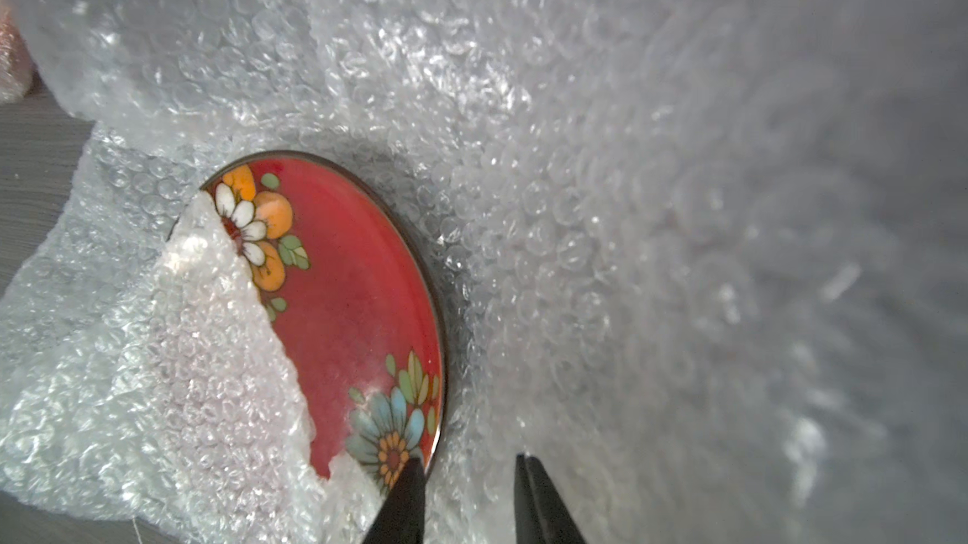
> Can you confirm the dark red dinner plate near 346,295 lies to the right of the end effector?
No.
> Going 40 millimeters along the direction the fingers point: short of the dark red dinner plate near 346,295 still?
Yes.
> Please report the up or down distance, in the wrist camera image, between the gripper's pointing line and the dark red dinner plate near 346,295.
That's 9 millimeters up, gripper frame.
